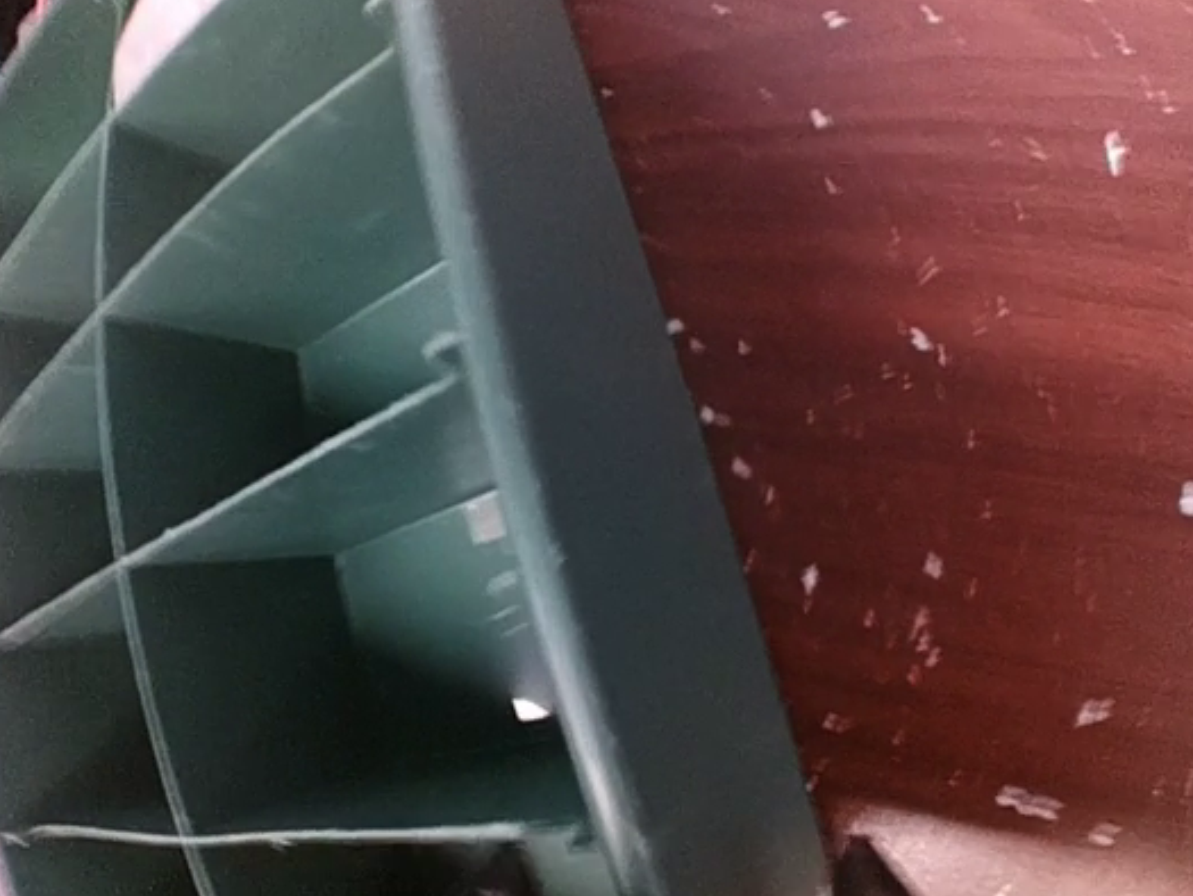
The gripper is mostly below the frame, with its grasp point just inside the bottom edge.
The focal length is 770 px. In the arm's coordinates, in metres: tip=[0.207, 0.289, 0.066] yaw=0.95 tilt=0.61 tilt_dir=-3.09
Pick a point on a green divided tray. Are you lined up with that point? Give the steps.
Green divided tray: pixel (185, 667)
Where the gripper would land if lowered straight down: (790, 764)
Error right in the picture: about -0.114 m
Error up in the picture: about 0.015 m
Picture right, in the arm's axes = (cos(yaw), sin(yaw)) = (cos(0.95), sin(0.95)) = (0.582, 0.813)
Picture up, in the arm's axes = (-sin(yaw), cos(yaw)) = (-0.813, 0.582)
Move = error right * picture right + error up * picture up = -0.114 * (0.582, 0.813) + 0.015 * (-0.813, 0.582) = (-0.079, -0.084) m
Goal = tip + move = (0.207, 0.289) + (-0.079, -0.084) = (0.128, 0.205) m
Length of the move = sqrt((-0.079)^2 + (-0.084)^2) = 0.115 m
Lined up (within 0.02 m)? 0.115 >= 0.02, so no
